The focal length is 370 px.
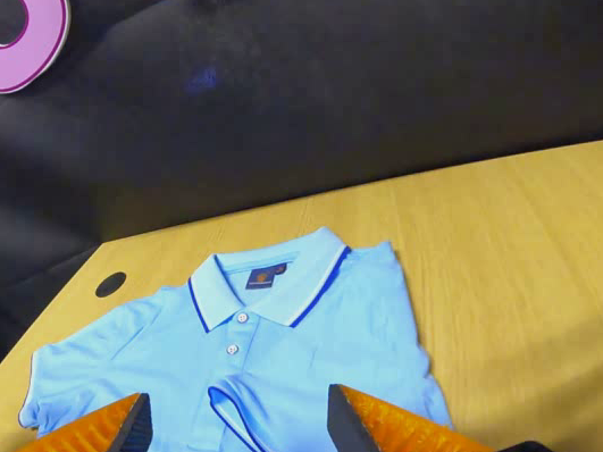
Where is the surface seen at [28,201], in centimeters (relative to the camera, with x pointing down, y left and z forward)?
(-5.4, 45.7, 49.1)

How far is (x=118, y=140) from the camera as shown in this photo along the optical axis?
1.409 feet

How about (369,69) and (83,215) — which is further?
(83,215)

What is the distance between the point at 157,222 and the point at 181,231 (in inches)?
1.78

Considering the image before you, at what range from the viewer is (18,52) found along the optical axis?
32.6cm

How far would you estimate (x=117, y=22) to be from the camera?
32.4 centimetres

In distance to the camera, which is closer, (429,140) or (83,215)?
(429,140)

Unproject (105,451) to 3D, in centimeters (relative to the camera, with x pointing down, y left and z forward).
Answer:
(7.9, 5.7, 7.9)

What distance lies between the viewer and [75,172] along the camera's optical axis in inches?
18.19

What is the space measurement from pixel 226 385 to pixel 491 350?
18.0cm

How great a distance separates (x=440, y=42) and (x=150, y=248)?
19.35 inches

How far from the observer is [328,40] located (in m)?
0.343

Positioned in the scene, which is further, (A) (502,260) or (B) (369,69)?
(B) (369,69)

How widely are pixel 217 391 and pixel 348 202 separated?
0.921ft

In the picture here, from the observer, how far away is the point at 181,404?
236 millimetres

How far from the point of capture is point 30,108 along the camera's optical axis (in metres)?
0.389

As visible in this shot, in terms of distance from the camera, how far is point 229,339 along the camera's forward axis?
0.292m
